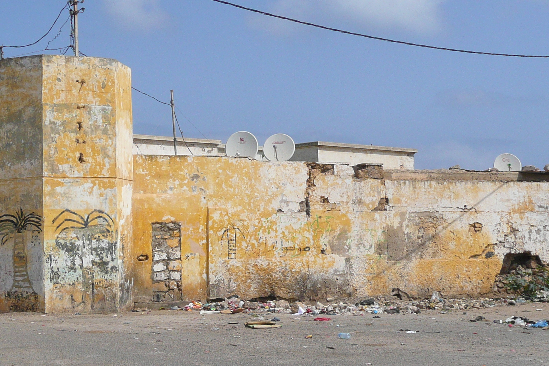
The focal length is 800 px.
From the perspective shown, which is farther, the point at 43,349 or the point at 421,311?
the point at 421,311

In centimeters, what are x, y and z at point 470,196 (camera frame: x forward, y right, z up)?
(1679, 398, -28)

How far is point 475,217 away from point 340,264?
10.3 feet

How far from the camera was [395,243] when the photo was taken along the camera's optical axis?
16.1 m

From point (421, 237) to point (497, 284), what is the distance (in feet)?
6.59

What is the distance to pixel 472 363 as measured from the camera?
8676mm

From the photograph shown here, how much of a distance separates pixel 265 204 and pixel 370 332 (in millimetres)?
4297

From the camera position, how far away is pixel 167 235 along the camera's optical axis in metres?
14.5

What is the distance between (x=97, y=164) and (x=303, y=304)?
4.75 metres

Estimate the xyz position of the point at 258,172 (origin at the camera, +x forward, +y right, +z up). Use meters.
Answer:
(15.18, -0.31, 0.20)

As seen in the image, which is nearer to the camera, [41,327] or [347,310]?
[41,327]

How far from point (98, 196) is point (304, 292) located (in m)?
4.46

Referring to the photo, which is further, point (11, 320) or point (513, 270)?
point (513, 270)

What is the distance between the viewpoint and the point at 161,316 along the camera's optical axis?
1344cm

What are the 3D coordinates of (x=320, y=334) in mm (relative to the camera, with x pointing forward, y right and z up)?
(11091, 625, -2071)

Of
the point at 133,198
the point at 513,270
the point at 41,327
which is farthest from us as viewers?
the point at 513,270

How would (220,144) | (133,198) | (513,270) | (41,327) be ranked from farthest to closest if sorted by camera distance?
(220,144) > (513,270) > (133,198) > (41,327)

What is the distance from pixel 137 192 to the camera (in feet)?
47.5

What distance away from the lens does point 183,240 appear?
14573mm

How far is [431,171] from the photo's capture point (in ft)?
54.4

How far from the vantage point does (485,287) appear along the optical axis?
55.2 feet

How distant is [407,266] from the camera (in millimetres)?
16167

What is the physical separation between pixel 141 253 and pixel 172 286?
2.65 ft
